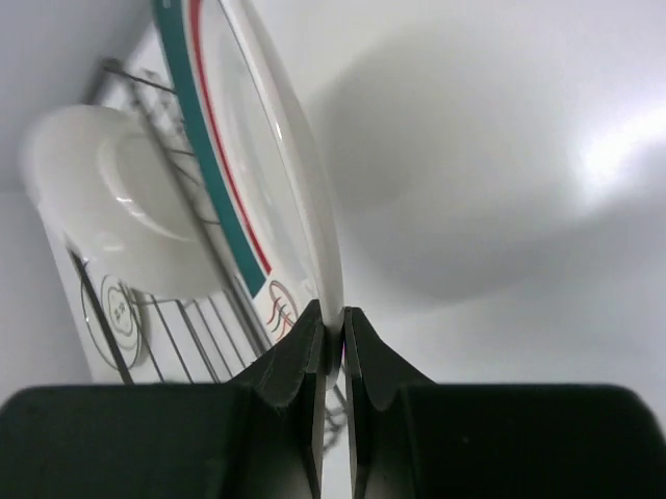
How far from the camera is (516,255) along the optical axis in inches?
11.16

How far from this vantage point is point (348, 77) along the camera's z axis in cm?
34.0

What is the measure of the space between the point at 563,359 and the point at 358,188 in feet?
0.663

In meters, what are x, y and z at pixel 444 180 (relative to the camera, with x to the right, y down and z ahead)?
(0.078, -0.055, 0.305)

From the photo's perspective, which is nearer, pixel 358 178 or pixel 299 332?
pixel 299 332

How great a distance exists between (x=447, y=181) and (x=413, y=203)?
3.3 centimetres

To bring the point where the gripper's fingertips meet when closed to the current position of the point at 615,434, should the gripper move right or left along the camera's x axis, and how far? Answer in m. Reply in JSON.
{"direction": "right", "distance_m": 0.024}

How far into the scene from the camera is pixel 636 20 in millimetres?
223

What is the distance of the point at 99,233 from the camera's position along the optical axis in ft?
0.888

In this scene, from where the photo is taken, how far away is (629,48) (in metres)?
0.227

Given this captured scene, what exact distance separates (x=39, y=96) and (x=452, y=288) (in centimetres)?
69.2

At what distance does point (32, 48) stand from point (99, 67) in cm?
7.8

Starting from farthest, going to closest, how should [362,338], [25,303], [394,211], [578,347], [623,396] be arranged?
[25,303]
[394,211]
[578,347]
[362,338]
[623,396]

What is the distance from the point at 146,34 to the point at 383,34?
1.153ft

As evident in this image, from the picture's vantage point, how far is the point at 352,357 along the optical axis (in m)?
0.098

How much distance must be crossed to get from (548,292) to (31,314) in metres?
1.021

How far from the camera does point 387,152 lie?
329 millimetres

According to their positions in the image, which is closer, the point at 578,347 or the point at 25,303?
the point at 578,347

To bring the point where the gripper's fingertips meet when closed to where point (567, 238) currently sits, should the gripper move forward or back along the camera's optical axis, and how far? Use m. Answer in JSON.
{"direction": "forward", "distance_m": 0.113}

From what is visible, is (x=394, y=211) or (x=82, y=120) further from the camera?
(x=394, y=211)

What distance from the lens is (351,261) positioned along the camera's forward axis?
1.215 feet

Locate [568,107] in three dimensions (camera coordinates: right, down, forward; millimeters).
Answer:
(140, -90, 249)

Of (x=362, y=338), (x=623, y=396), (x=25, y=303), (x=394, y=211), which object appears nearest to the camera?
(x=623, y=396)

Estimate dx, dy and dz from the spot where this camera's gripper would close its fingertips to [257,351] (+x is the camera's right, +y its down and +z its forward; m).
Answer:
(-0.095, 0.094, 0.335)

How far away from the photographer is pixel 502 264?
0.954ft

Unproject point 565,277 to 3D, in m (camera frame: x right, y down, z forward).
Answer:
(0.148, 0.015, 0.267)

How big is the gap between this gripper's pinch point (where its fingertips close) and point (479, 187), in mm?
188
